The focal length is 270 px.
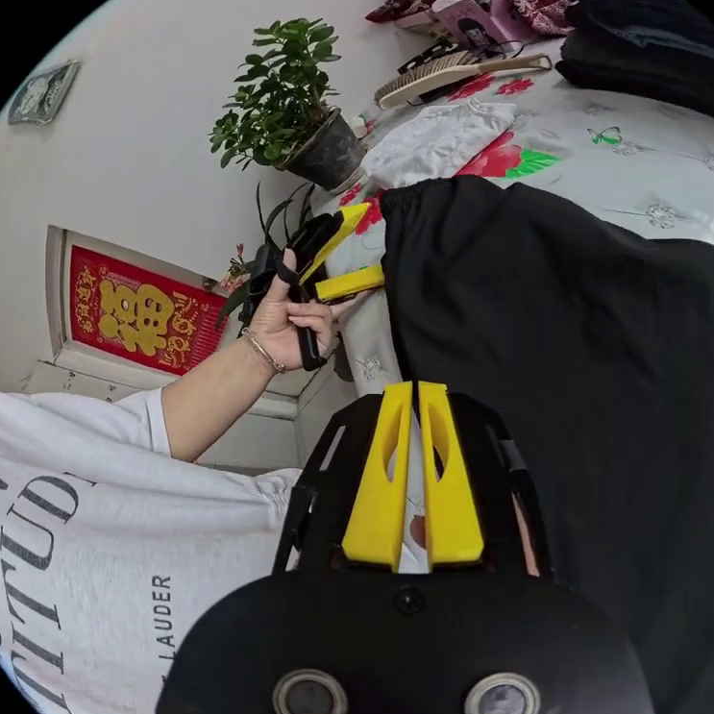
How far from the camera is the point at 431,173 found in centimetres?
34.4

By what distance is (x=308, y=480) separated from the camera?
75 mm

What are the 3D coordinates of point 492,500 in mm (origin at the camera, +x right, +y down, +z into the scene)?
(36, 38, 60)

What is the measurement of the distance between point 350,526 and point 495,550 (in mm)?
37

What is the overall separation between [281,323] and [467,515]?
299 mm

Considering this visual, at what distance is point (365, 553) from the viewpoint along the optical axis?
54 millimetres

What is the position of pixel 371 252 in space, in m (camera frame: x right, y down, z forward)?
(0.020, -0.168, 0.418)

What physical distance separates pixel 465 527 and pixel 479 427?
0.04 metres

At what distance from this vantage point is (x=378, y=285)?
0.35 m

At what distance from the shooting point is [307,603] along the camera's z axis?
0.128 feet

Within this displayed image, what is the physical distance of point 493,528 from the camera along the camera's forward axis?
0.173 feet

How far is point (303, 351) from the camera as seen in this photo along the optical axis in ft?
1.07

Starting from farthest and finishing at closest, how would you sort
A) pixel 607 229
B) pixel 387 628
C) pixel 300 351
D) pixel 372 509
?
pixel 300 351, pixel 607 229, pixel 372 509, pixel 387 628

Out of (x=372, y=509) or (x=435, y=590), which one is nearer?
(x=435, y=590)

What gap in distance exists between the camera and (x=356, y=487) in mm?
72

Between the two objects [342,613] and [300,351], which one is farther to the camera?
[300,351]

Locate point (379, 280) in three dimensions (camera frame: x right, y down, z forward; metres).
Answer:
(0.026, -0.098, 0.336)

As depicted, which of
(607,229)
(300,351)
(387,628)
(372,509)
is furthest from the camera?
(300,351)

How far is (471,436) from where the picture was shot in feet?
0.27

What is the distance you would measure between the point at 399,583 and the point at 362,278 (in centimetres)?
32.9

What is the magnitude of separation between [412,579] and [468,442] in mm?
50

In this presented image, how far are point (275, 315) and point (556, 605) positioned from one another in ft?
1.08
